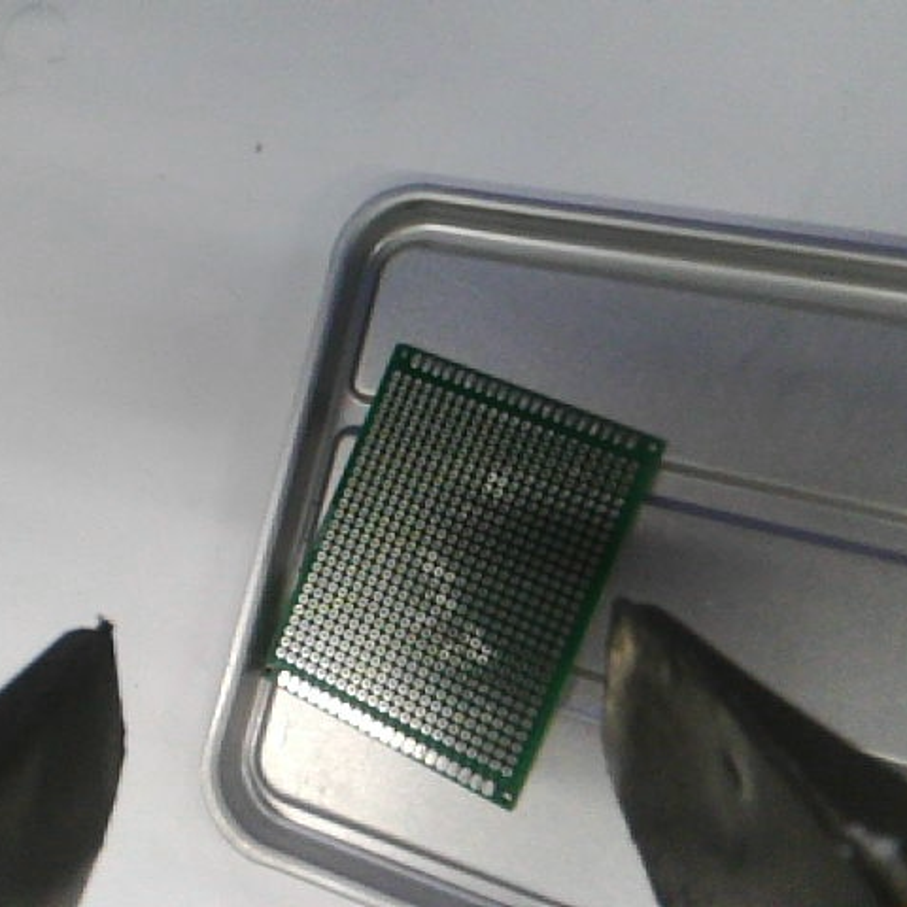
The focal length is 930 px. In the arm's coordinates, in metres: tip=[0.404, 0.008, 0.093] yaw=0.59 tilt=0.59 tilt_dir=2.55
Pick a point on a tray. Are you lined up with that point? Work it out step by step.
Tray: at (788, 358)
Where the gripper would land: (461, 650)
Gap right in the picture ≈ 0.068 m
Gap up in the picture ≈ 0.057 m
Picture right, in the arm's axes = (cos(yaw), sin(yaw)) = (cos(0.59), sin(0.59)) = (0.831, 0.556)
Picture up, in the arm's axes = (-sin(yaw), cos(yaw)) = (-0.556, 0.831)
Move = gap right × picture right + gap up × picture up = 0.068 × (0.831, 0.556) + 0.057 × (-0.556, 0.831) = (0.025, 0.085) m
New position = tip + move = (0.404, 0.008) + (0.025, 0.085) = (0.429, 0.093) m
Distance to move = √(0.025² + 0.085²) = 0.089 m
Lined up (within 0.02 m)? 0.089 ≥ 0.02, so no
